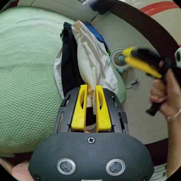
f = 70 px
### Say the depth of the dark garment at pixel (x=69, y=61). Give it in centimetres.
15.3

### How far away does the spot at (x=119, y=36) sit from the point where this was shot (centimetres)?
73.6

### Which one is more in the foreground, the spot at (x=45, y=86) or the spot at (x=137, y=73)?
spot at (x=45, y=86)

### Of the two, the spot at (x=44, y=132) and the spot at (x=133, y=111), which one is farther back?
spot at (x=133, y=111)

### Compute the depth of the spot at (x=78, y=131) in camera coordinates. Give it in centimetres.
6.3

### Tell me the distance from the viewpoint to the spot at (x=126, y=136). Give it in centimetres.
4.7

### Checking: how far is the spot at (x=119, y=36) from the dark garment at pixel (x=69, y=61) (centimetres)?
103.7

